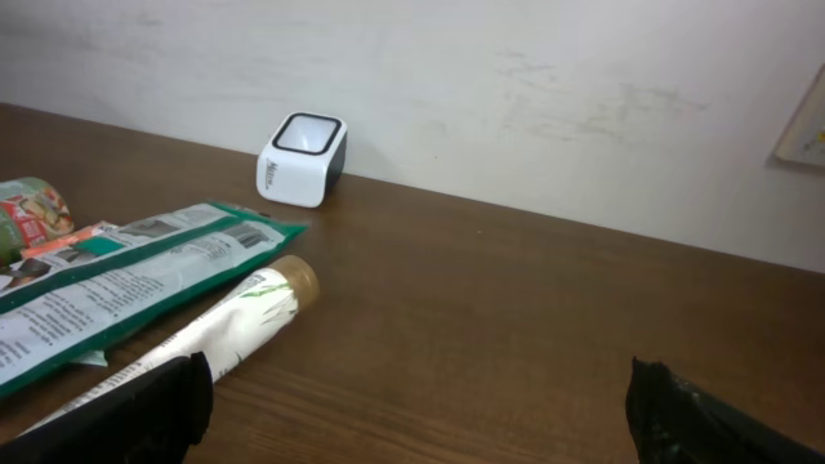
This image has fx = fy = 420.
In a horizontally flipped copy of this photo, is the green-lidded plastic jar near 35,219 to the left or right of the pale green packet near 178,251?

Right.

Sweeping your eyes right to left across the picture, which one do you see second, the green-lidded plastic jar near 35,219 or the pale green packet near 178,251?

The green-lidded plastic jar.

